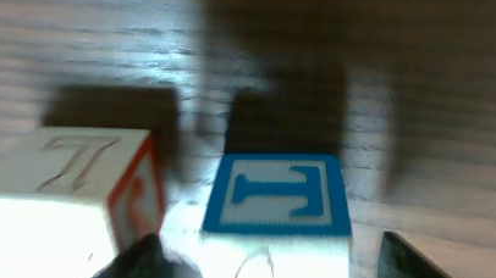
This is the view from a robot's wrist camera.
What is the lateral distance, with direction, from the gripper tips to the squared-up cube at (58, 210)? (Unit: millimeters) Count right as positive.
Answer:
-41
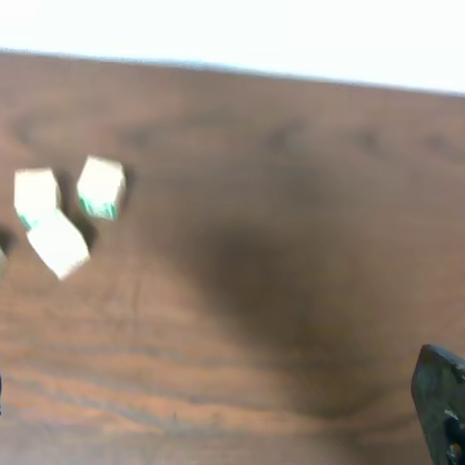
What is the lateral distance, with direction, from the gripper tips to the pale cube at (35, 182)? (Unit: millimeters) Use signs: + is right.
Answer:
-136
